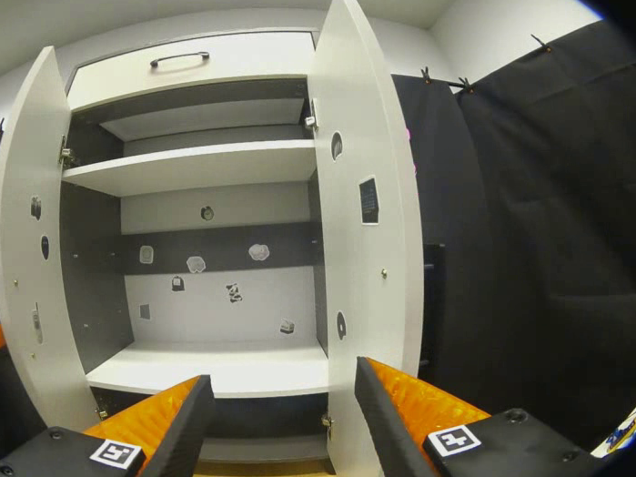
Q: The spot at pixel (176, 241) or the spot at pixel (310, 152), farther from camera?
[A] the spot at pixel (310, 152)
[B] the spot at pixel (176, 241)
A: B
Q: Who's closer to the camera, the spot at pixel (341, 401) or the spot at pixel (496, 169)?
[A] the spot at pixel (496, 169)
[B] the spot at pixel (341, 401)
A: B
